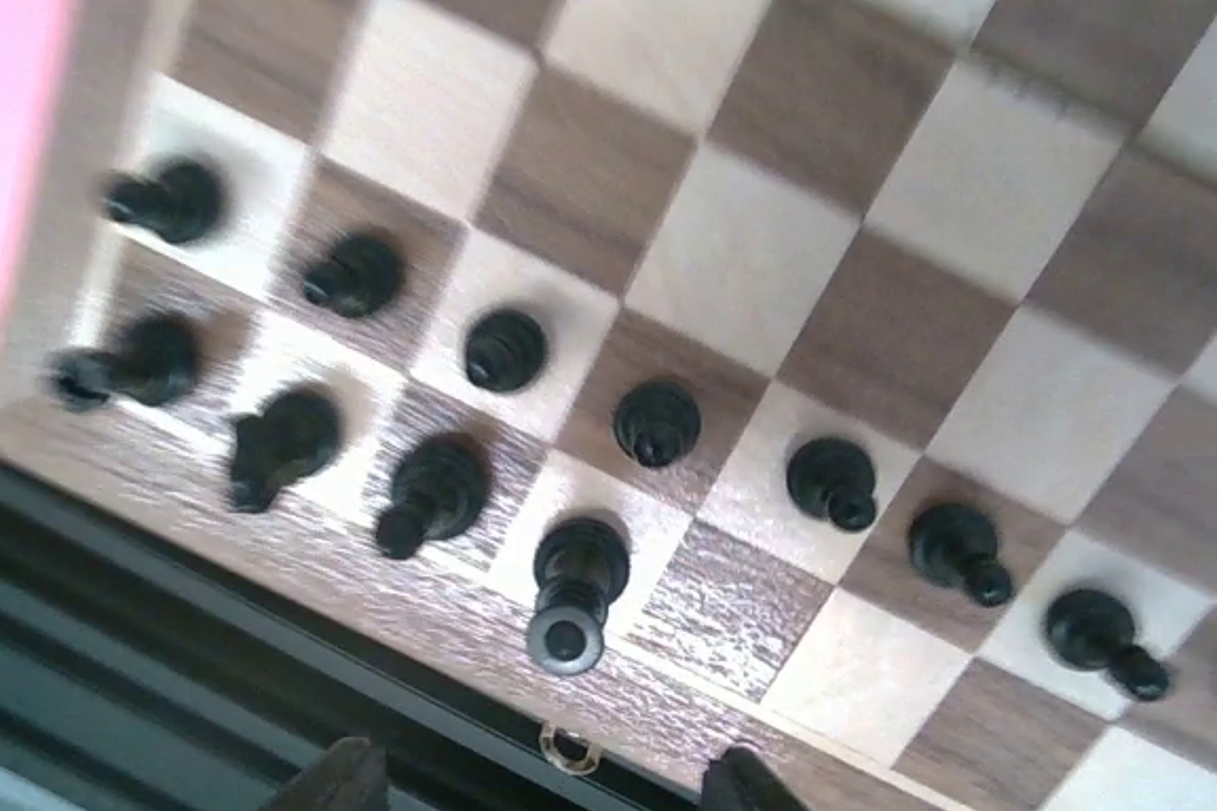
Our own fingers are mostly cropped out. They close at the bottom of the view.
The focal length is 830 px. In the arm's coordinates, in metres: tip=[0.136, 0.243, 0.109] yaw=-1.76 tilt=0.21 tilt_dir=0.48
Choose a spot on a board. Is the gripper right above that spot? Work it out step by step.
Board: pixel (816, 227)
Going straight down, the gripper lands at: (583, 650)
Offset right in the picture ≈ 0.036 m
Offset up in the picture ≈ 0.064 m
Picture right, in the arm's axes = (cos(yaw), sin(yaw)) = (cos(-1.76), sin(-1.76)) = (-0.188, -0.982)
Picture up, in the arm's axes = (-sin(yaw), cos(yaw)) = (0.982, -0.188)
Move = offset right × picture right + offset up × picture up = 0.036 × (-0.188, -0.982) + 0.064 × (0.982, -0.188) = (0.056, -0.047) m
New position = tip + move = (0.136, 0.243) + (0.056, -0.047) = (0.192, 0.196) m
Distance to move = √(0.056² + (-0.047)²) = 0.073 m
Lined up (within 0.02 m)? 0.073 ≥ 0.02, so no
